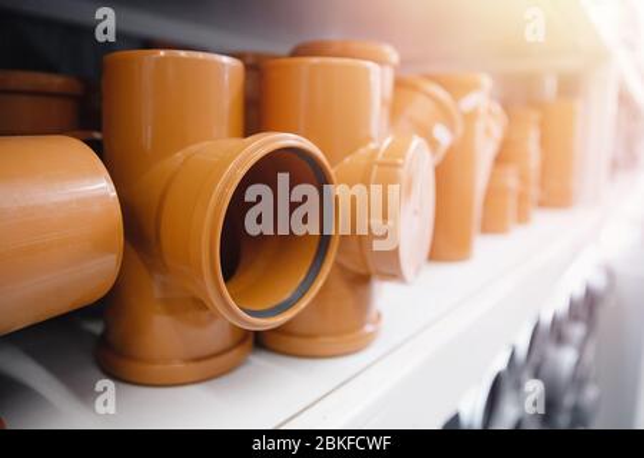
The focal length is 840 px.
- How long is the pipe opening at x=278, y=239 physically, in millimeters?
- about 128 mm
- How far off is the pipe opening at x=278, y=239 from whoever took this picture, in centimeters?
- about 64.2 cm
